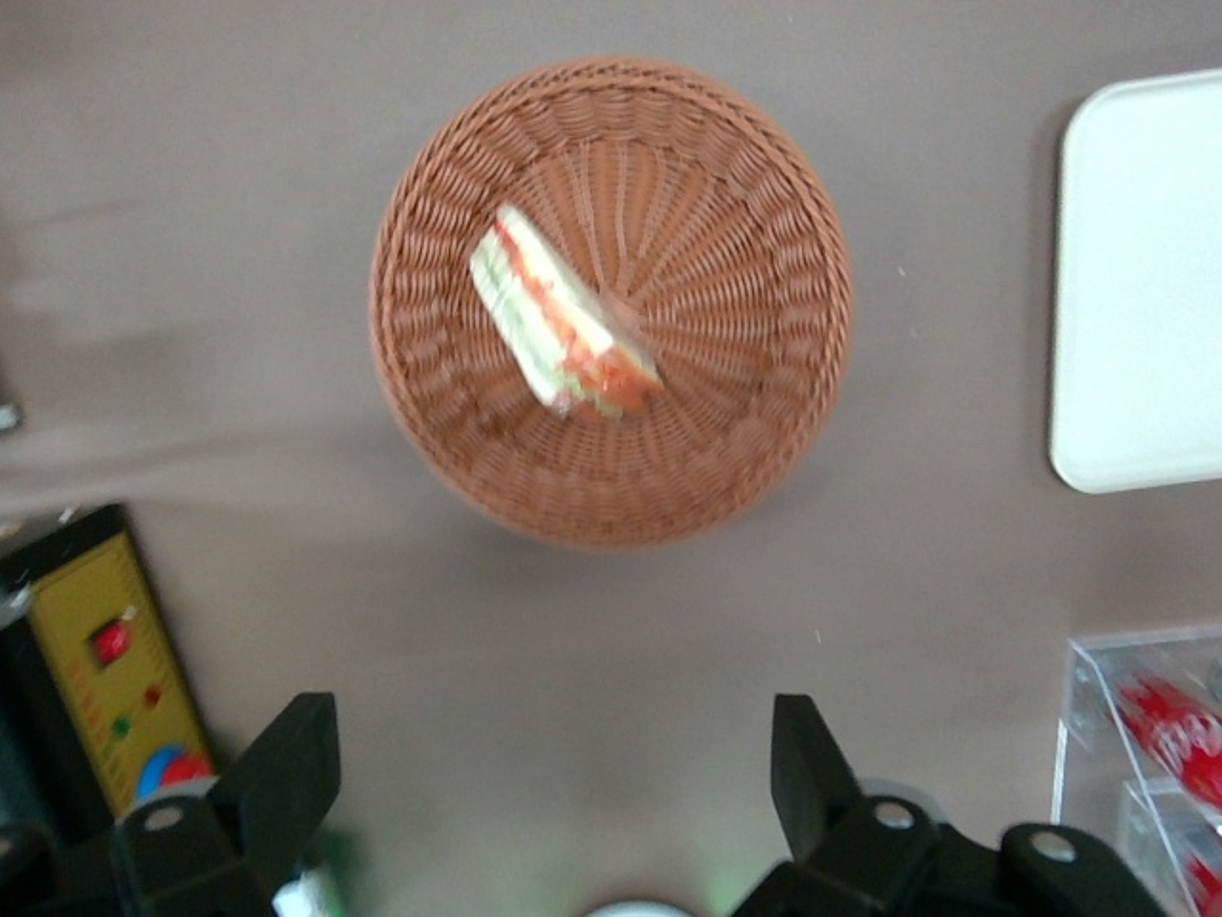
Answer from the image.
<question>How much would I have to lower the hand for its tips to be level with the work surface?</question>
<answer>14.5 in</answer>
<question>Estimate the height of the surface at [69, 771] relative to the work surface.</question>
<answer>5.0 in</answer>
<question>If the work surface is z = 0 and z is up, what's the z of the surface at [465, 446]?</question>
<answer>1.4 in</answer>
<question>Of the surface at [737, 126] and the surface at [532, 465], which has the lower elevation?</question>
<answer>the surface at [532, 465]</answer>
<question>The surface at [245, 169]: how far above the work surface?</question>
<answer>0.0 in</answer>
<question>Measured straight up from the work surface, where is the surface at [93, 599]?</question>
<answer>2.6 in</answer>
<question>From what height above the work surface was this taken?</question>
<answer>20.1 in</answer>
